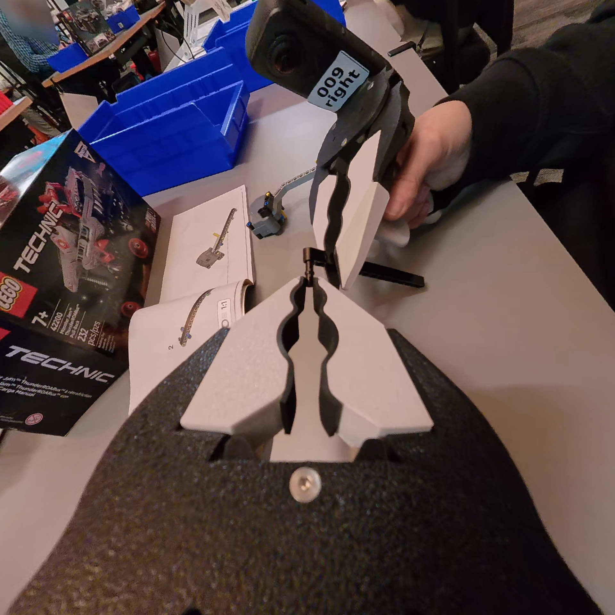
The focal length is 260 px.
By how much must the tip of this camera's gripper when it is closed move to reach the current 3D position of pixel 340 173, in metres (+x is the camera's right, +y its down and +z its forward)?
(0.024, -0.084, 0.038)

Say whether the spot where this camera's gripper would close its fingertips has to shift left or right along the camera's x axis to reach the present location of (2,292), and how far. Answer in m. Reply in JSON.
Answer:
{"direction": "left", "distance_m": 0.231}

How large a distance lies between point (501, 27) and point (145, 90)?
1039 millimetres

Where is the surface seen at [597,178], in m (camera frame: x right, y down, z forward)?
(0.250, -0.111, 0.223)

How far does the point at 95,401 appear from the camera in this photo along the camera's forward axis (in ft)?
0.89

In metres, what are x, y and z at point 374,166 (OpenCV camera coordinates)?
(0.040, -0.084, 0.154)

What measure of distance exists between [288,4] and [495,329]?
24.6cm

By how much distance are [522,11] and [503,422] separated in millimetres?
3174

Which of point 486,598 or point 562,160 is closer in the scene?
point 486,598

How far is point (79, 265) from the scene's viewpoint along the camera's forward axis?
0.26 m

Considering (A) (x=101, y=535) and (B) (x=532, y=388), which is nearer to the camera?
(A) (x=101, y=535)

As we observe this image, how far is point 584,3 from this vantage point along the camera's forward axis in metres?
1.69

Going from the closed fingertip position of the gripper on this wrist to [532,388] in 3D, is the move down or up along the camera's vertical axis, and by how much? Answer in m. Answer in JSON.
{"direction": "down", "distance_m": 0.067}

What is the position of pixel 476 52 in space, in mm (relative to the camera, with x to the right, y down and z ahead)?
(554, -837, 846)

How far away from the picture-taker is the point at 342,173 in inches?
8.01

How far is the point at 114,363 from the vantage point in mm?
268

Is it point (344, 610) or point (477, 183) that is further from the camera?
point (477, 183)

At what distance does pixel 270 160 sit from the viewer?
0.41m

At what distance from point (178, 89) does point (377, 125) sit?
53.4 centimetres

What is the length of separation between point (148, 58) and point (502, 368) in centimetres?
454.3

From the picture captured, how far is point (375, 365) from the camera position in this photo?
0.08 metres

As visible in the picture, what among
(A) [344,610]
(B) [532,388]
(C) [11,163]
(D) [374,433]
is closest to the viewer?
(A) [344,610]

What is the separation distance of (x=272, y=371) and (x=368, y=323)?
0.04m

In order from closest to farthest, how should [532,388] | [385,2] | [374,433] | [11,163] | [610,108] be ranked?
[374,433], [532,388], [610,108], [11,163], [385,2]

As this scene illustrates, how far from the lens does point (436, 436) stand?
0.205 ft

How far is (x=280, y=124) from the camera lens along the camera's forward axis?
1.526 ft

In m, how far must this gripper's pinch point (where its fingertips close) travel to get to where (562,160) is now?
0.27
